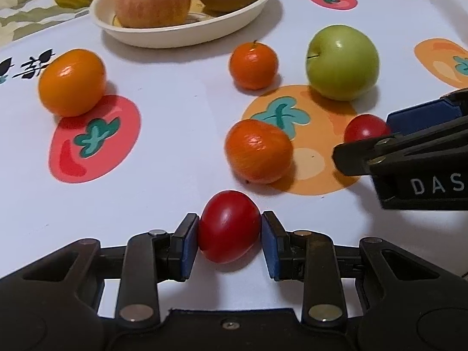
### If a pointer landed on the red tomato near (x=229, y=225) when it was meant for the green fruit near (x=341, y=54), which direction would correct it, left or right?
Right.

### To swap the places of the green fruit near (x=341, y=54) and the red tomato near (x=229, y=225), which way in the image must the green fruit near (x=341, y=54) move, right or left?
Left.

